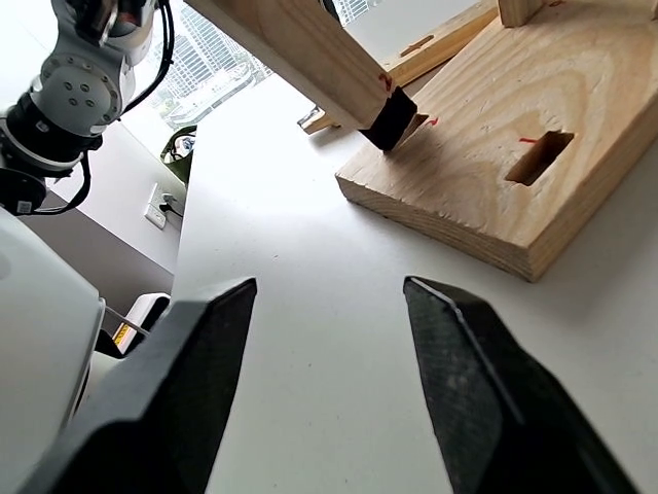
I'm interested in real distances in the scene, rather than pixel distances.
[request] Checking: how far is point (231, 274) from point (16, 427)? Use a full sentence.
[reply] A string stretched from point (231, 274) to point (16, 427) would measure 14.5 centimetres.
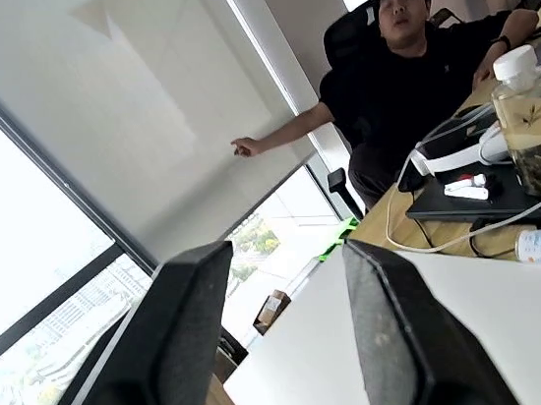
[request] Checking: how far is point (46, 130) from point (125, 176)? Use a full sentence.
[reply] A string stretched from point (46, 130) to point (125, 176) would measure 32.2 centimetres.
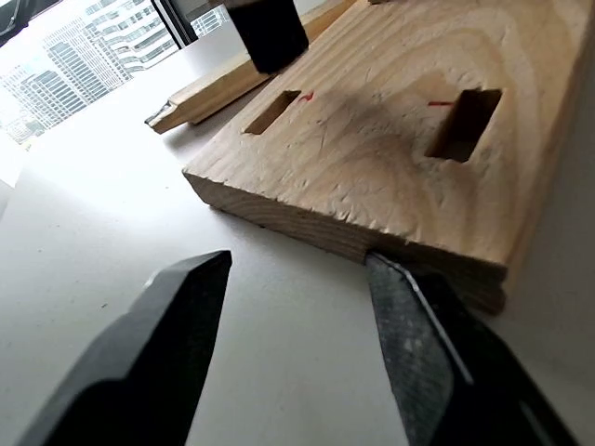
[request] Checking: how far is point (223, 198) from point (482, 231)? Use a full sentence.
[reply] A string stretched from point (223, 198) to point (482, 231) would measure 10.7 centimetres.
